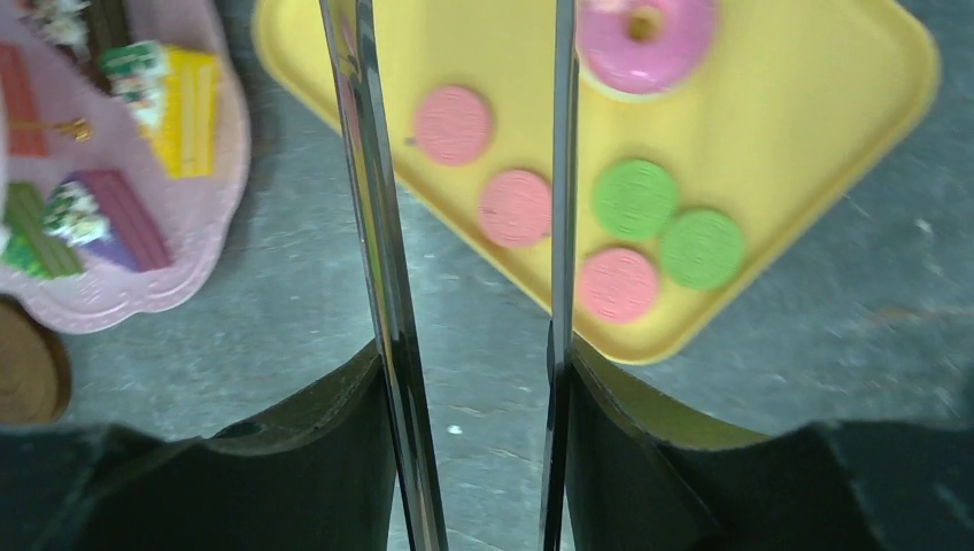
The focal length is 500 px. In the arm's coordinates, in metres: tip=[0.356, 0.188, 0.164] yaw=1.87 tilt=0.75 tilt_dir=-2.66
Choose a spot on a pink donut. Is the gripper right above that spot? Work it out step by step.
Pink donut: pixel (643, 35)
Where the gripper would land: (521, 270)
Offset right in the image ≈ 0.061 m
Offset up in the image ≈ 0.117 m
Image right, in the arm's axes = (cos(yaw), sin(yaw)) = (cos(1.87), sin(1.87)) = (-0.295, 0.956)
Image up, in the arm's axes = (-sin(yaw), cos(yaw)) = (-0.956, -0.295)
Move = offset right × image right + offset up × image up = 0.061 × (-0.295, 0.956) + 0.117 × (-0.956, -0.295) = (-0.130, 0.024) m
Goal = tip + move = (0.356, 0.188) + (-0.130, 0.024) = (0.226, 0.212) m
Distance to move = √((-0.130)² + 0.024²) = 0.132 m
Lined up (within 0.02 m)? 0.132 ≥ 0.02, so no
